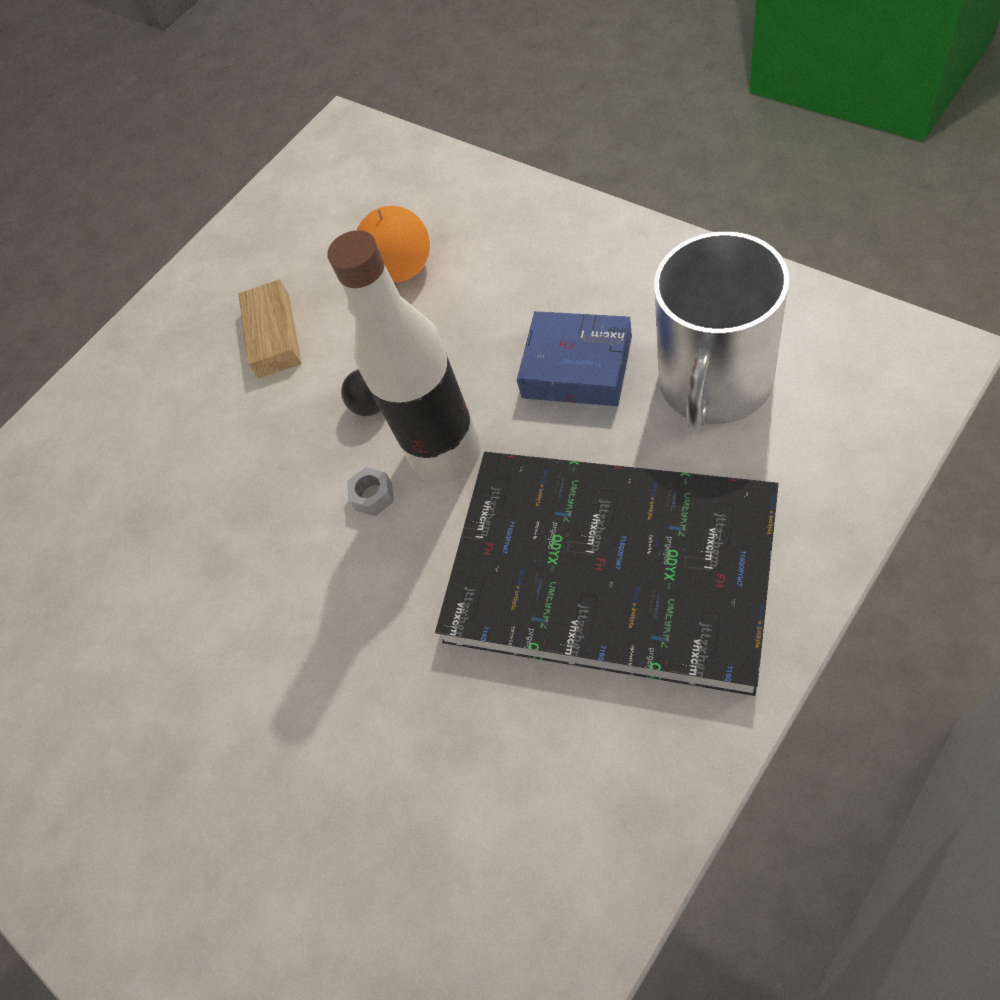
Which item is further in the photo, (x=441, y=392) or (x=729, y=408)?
(x=729, y=408)

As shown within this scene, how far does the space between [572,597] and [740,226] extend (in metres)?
1.482

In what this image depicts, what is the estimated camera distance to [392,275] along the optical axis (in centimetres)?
78.4

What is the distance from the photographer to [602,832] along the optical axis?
56.0 centimetres

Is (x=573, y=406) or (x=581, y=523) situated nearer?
(x=581, y=523)

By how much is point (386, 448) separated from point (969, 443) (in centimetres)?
122.2

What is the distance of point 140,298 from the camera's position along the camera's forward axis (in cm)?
87.2

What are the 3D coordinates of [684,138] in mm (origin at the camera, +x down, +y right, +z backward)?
(-829, 423, -2019)

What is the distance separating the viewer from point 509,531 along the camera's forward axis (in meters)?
0.648

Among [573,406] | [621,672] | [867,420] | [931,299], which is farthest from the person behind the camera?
[931,299]

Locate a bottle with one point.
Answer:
[405,365]

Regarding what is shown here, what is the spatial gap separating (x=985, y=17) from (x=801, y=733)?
5.003 ft

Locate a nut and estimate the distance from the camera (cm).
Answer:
(366, 482), 71.0 cm

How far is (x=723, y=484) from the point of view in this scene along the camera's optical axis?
0.634m

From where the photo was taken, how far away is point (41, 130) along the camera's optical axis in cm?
250.7

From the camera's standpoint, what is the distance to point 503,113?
7.137ft

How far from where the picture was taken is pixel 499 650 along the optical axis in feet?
2.062

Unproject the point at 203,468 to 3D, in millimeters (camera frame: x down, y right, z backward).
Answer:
(-27, -255, -757)

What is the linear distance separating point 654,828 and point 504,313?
17.42 inches
